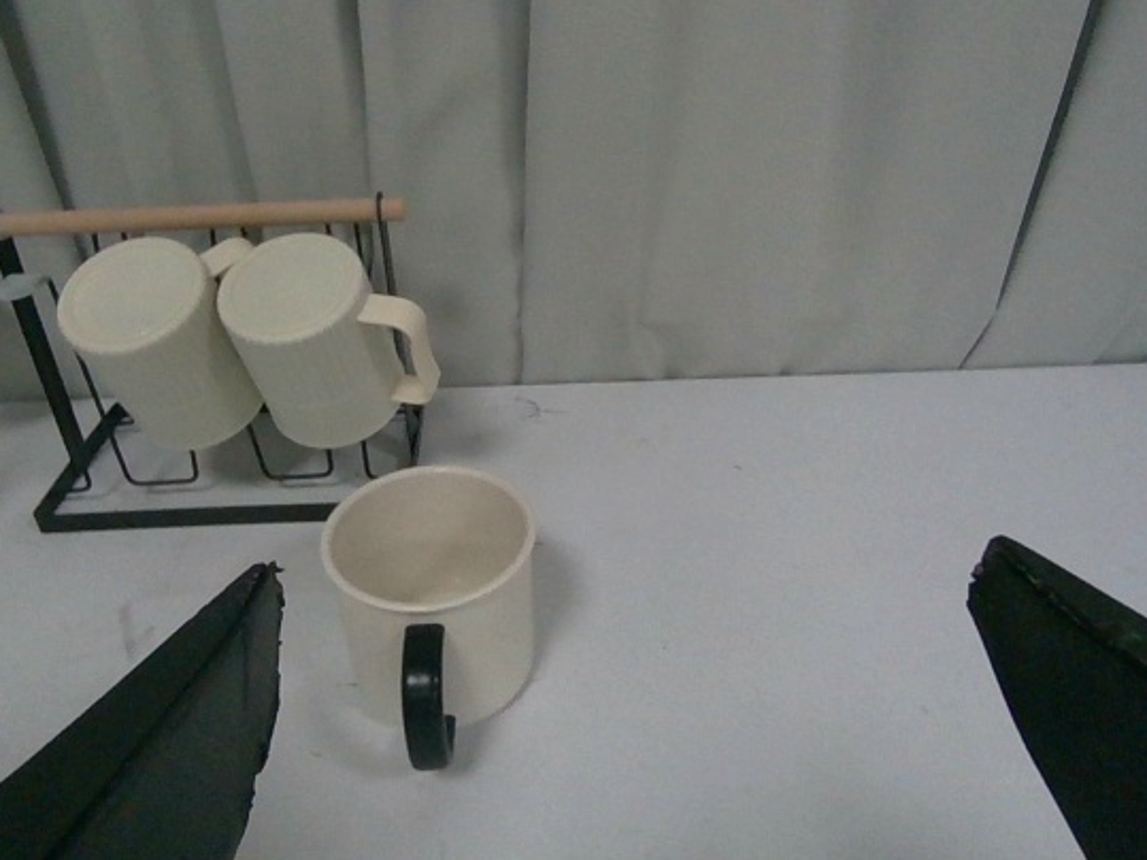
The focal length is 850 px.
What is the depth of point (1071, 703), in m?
0.083
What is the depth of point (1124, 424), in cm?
57.7
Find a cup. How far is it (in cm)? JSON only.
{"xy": [426, 550], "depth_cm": 43.6}
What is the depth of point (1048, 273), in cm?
57.7
